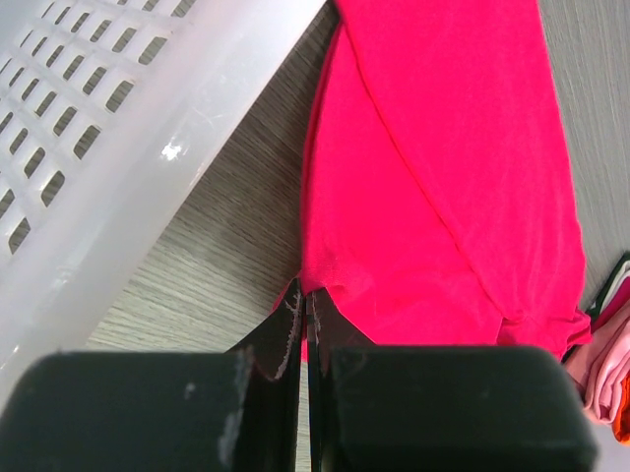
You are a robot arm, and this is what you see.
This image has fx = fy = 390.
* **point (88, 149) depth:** 2.8 inches.
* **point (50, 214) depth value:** 2.6 inches.
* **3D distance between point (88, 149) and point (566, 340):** 24.2 inches.
